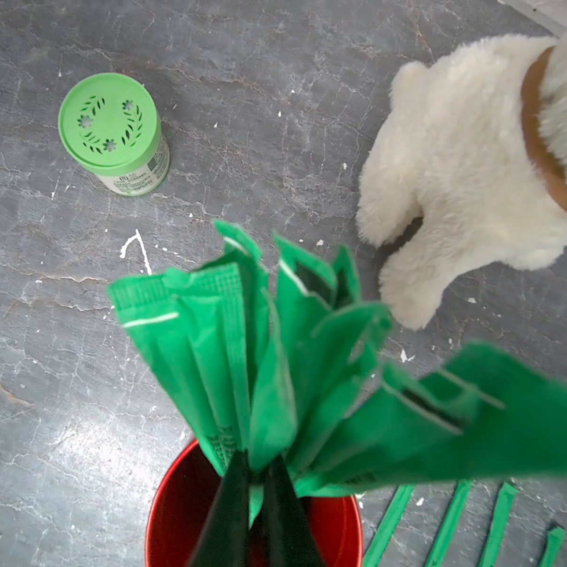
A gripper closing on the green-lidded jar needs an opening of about 6.6 centimetres.
